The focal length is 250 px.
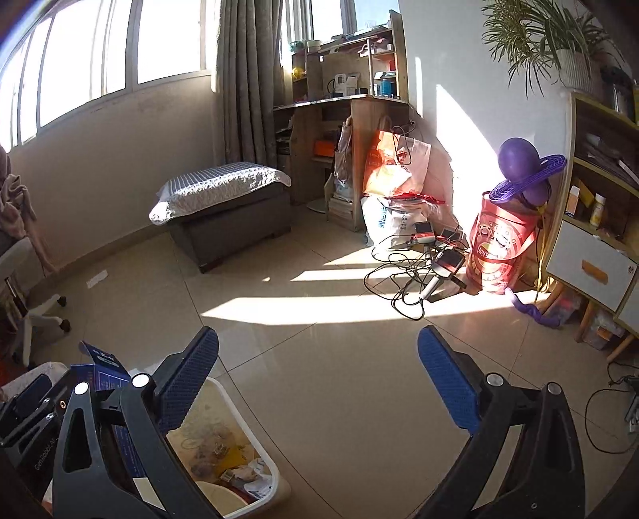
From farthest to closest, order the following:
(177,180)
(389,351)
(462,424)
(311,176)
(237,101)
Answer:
(311,176) > (237,101) > (177,180) > (389,351) > (462,424)

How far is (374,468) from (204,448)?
35.7 cm

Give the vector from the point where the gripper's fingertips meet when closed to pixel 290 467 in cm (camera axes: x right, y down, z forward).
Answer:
(-6.4, 41.2, 26.5)

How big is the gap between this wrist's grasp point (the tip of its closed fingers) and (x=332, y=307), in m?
0.711

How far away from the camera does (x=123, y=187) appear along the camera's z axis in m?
1.208

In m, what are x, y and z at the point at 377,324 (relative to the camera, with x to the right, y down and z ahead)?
(0.182, 0.200, 0.749)

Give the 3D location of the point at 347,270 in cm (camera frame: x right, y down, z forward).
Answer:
(11.3, 3.8, 101.1)

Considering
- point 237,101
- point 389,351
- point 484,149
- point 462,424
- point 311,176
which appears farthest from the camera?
point 311,176

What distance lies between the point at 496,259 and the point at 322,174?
1337 millimetres

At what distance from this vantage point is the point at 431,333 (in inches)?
3.75

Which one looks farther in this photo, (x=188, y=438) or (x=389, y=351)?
(x=389, y=351)

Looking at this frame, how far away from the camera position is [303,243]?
4.016 feet

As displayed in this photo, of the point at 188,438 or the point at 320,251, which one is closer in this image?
the point at 188,438

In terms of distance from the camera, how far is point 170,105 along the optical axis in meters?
1.176

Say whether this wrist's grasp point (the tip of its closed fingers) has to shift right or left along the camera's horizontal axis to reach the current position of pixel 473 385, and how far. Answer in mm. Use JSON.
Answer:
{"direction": "right", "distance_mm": 51}

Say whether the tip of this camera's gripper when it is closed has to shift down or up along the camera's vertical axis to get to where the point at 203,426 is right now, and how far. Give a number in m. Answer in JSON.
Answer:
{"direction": "down", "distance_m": 0.272}

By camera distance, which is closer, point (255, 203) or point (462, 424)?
point (462, 424)

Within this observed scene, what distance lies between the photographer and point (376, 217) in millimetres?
1104

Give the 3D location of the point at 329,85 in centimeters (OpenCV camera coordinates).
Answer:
(6.8, -118.5, 136.0)

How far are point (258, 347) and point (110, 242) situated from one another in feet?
4.808

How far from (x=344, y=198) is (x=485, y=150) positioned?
76.7 cm

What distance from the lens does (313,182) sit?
5.652ft

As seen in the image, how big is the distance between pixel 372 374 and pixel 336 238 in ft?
2.558

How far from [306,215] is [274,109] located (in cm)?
77.3

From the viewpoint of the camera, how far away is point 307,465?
1.304 feet

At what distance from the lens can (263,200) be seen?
44.16 inches

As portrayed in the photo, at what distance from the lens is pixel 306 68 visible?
1415 mm
